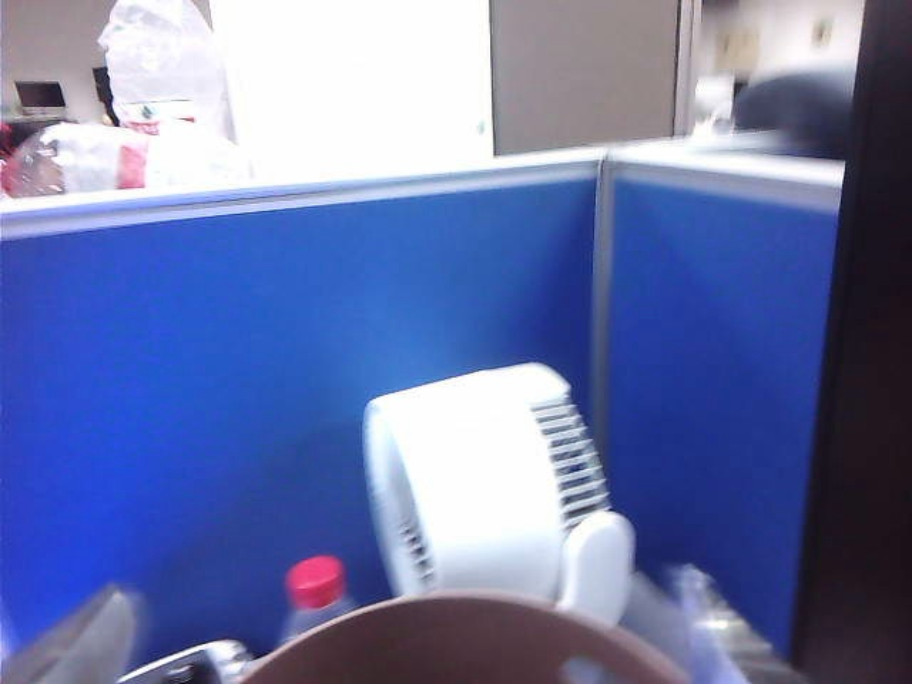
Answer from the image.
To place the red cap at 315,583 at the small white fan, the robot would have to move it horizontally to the right in the image.
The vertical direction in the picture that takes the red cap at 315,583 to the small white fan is up.
